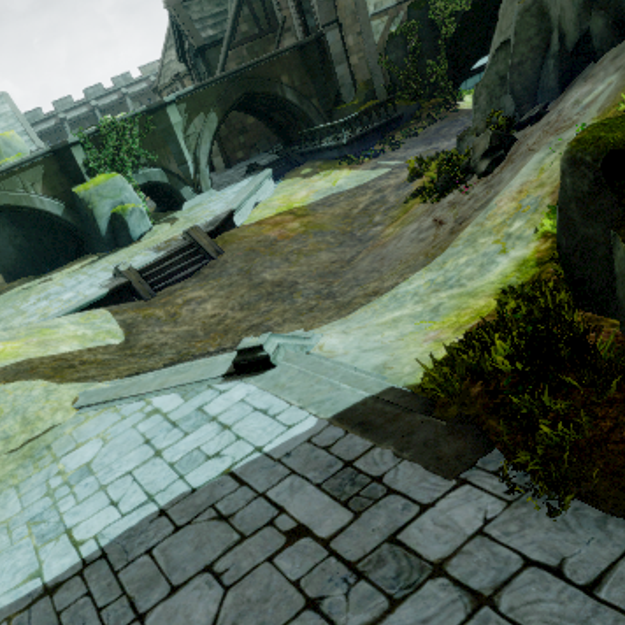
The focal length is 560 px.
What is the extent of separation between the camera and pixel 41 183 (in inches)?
1018

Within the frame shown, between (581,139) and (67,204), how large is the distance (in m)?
24.7

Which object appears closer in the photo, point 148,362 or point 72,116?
point 148,362

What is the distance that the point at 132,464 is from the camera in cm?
753

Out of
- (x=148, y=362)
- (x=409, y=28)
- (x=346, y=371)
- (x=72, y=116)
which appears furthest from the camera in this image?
(x=72, y=116)

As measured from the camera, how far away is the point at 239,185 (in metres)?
30.0

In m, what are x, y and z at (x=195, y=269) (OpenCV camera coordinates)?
(-4.23, -1.44, 20.14)

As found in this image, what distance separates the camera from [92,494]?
23.3 feet

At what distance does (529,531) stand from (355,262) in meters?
12.4

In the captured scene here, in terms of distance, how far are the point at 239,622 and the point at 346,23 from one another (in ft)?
112

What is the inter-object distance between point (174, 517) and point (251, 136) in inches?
1461

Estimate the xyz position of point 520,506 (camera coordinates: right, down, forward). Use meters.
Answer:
(1.77, 1.69, 4.88)

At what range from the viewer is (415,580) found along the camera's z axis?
444 cm

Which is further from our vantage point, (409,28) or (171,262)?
(409,28)

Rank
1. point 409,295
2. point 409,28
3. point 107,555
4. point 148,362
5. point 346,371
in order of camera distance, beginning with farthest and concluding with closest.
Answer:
point 409,28 > point 148,362 > point 409,295 > point 346,371 > point 107,555

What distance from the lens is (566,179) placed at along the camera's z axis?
6899mm

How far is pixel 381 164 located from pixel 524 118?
1293cm

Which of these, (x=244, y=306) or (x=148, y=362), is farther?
(x=244, y=306)

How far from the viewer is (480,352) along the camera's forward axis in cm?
610

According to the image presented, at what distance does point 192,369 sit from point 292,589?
18.6 feet

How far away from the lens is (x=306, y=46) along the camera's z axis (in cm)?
3274

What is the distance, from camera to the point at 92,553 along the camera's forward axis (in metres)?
5.92

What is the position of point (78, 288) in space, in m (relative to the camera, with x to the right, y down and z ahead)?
(-8.91, -0.86, 20.73)
